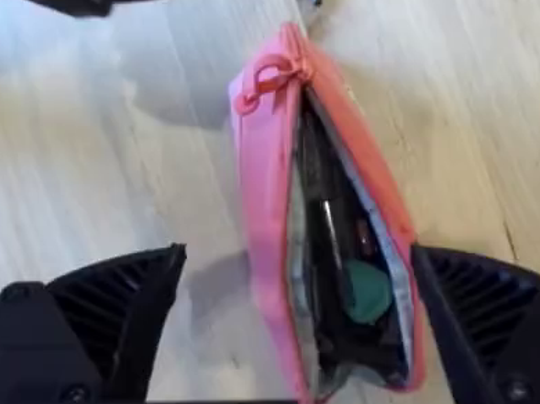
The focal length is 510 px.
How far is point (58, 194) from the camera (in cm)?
36.3
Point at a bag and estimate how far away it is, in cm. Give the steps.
Pixel: (331, 234)
Opposite edges: (306, 41), (347, 377)
Apparent size = √((347 - 306)² + (377 - 41)²) = 338 px
Real size ≈ 20.2 cm
Depth = focal length × real size / apparent size = 510 × 20.2 / 338 = 30.5 cm
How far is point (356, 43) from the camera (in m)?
0.358
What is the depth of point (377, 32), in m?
0.358
